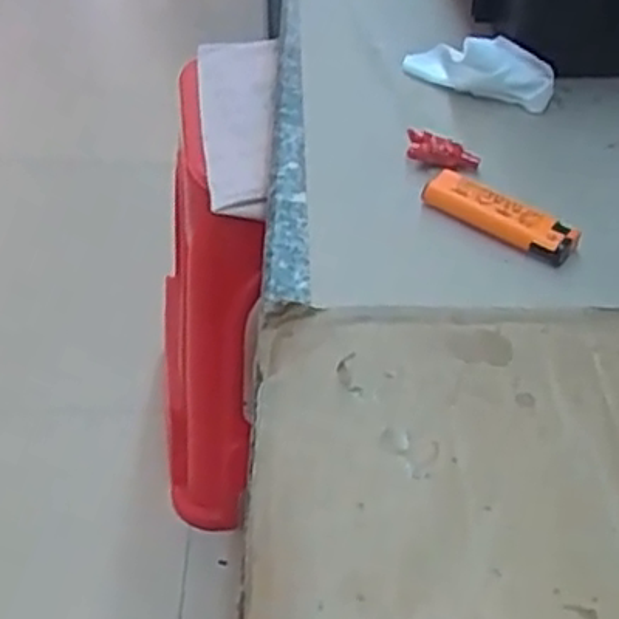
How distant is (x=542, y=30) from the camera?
0.64 meters

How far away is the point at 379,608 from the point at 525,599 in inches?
1.98

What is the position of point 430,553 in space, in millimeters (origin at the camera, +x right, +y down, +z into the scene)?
(43, 86, 319)

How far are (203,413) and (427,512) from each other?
81.3 centimetres

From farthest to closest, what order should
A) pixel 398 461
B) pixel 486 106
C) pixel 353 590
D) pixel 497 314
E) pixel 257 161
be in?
pixel 257 161
pixel 486 106
pixel 497 314
pixel 398 461
pixel 353 590

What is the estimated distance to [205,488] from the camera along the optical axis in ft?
3.82

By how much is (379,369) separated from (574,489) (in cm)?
9.2

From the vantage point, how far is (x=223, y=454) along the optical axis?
1.13m

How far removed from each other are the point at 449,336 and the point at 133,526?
984 millimetres

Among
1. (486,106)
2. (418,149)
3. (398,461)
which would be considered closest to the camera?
(398,461)

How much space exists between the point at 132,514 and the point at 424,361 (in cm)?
98.9

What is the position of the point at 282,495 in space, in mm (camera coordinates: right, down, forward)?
(-10, 69, 336)

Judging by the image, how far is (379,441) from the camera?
353 mm

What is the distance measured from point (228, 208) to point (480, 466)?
0.57 meters

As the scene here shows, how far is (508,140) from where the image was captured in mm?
569

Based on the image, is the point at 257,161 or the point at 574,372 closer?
the point at 574,372

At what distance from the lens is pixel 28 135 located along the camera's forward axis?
1.99 m

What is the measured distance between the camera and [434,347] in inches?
15.29

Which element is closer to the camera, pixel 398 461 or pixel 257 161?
pixel 398 461

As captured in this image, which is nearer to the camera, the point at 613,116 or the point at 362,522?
the point at 362,522

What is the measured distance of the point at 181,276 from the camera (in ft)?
3.42

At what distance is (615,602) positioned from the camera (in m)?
0.31

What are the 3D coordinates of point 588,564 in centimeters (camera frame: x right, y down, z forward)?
(9.9, 9.0, 31.6)
